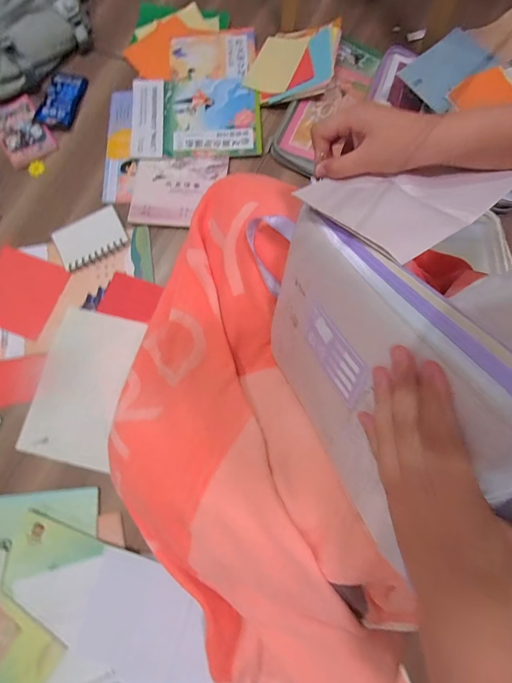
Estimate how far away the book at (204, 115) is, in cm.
67.1
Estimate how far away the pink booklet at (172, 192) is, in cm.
64.5
